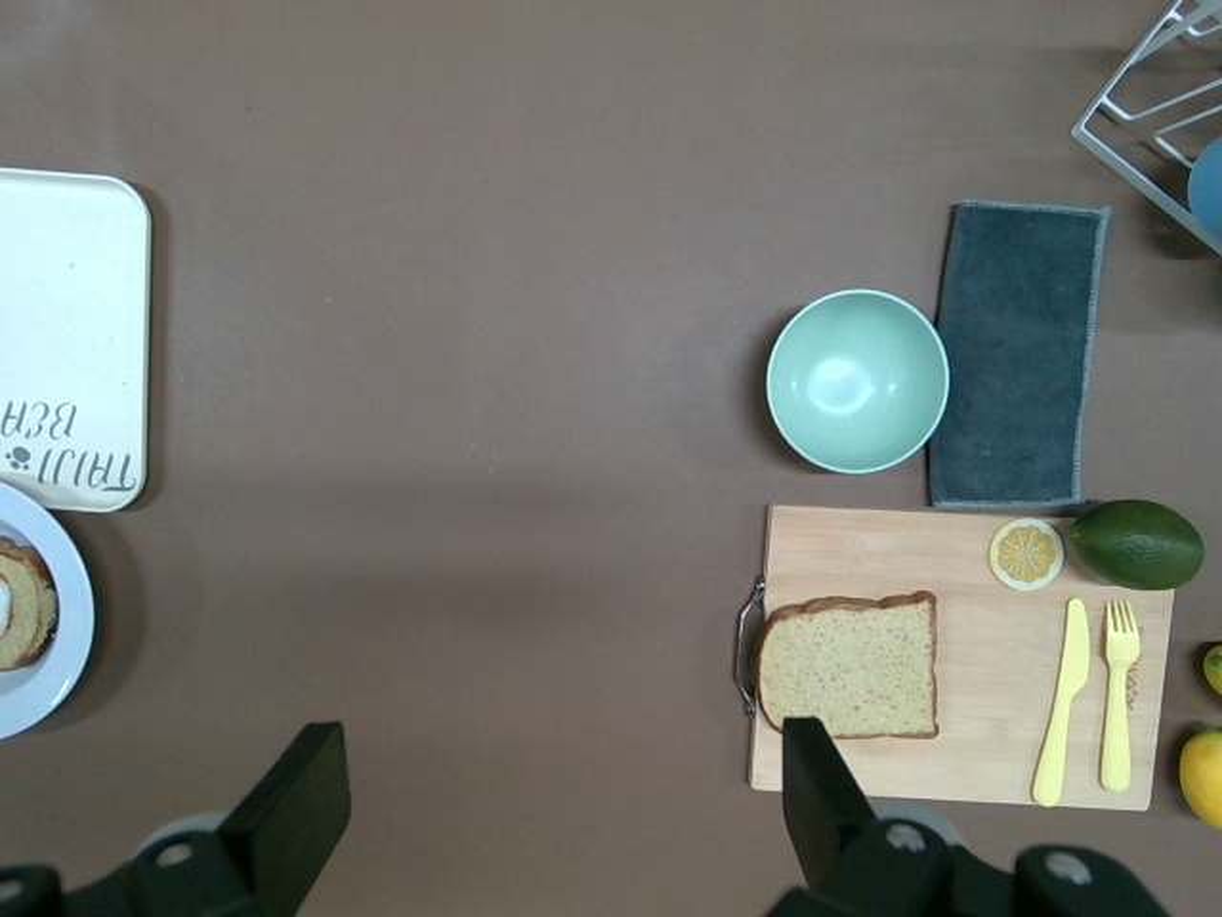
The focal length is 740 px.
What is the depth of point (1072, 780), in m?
0.60
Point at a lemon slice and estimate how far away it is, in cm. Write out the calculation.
Location: (1024, 549)
Edge pixels: (990, 554), (1062, 554)
Span in pixels = 1062 - 990 = 72 px
True span ≈ 5.8 cm
Depth = focal length * true span / span in pixels = 740 * 5.8 / 72 = 59.6 cm
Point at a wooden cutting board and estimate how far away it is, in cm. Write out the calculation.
Location: (999, 631)
Edge pixels: (957, 798), (972, 514)
Span in pixels = sqrt((972 - 957)^2 + (798 - 514)^2) = 284 px
True span ≈ 23.4 cm
Depth = focal length * true span / span in pixels = 740 * 23.4 / 284 = 61.0 cm
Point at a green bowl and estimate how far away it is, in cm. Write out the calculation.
Location: (860, 373)
Edge pixels: (775, 422), (939, 340)
Span in pixels = sqrt((939 - 775)^2 + (422 - 340)^2) = 183 px
True span ≈ 13.3 cm
Depth = focal length * true span / span in pixels = 740 * 13.3 / 183 = 53.8 cm
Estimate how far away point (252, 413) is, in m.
0.59
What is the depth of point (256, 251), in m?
0.58
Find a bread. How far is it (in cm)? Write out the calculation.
Location: (842, 660)
Edge pixels: (758, 666), (934, 663)
Span in pixels = sqrt((934 - 758)^2 + (666 - 663)^2) = 176 px
True span ≈ 13.8 cm
Depth = focal length * true span / span in pixels = 740 * 13.8 / 176 = 58.0 cm
